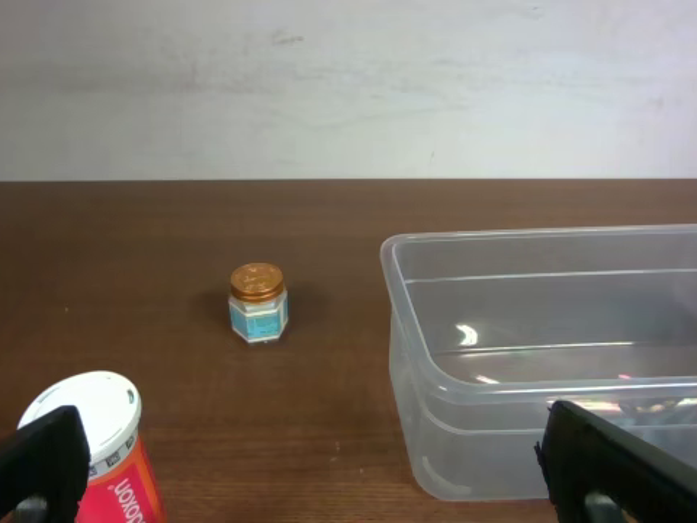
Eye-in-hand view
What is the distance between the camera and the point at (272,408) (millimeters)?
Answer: 305
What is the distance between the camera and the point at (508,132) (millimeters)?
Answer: 599
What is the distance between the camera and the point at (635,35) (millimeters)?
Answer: 547
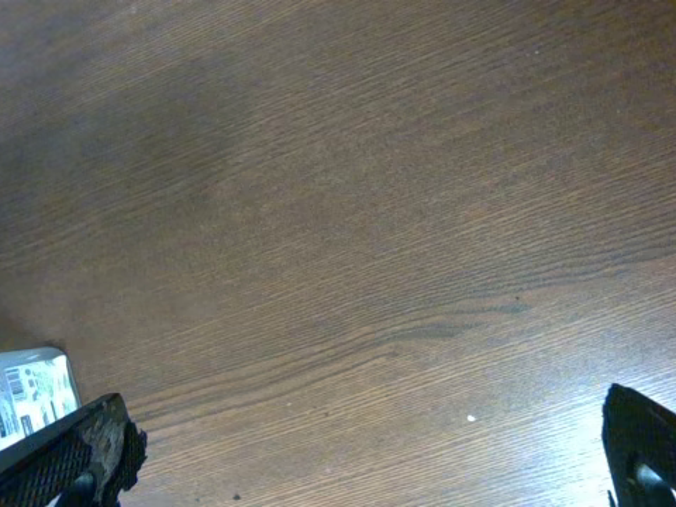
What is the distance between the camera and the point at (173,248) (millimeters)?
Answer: 358
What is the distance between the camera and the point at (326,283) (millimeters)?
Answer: 340
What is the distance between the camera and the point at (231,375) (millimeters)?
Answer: 345
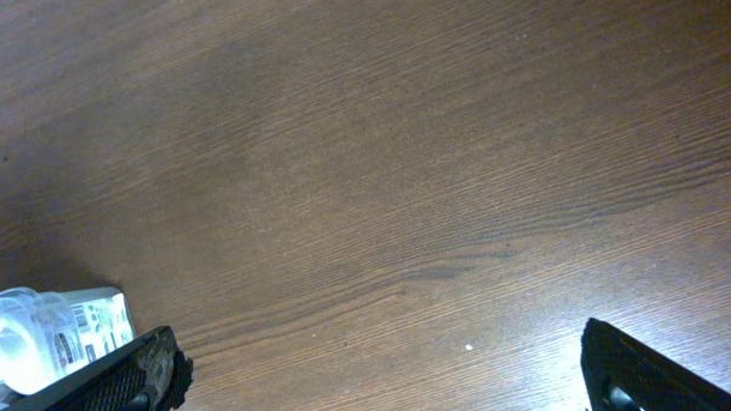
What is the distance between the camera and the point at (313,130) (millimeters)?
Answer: 349
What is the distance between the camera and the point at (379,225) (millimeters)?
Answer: 336
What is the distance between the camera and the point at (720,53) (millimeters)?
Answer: 314
